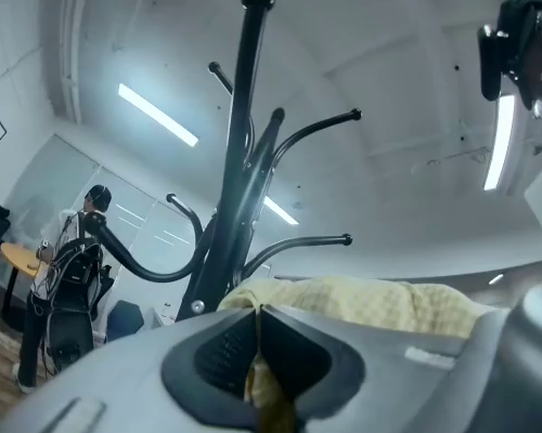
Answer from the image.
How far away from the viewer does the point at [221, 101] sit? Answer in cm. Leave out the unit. 207.3
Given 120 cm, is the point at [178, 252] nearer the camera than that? No
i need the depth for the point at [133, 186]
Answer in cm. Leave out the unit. 205.5
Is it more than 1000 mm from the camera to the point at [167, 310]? Yes
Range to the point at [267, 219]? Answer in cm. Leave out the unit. 415.8
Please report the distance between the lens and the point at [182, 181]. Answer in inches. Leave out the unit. 107.2
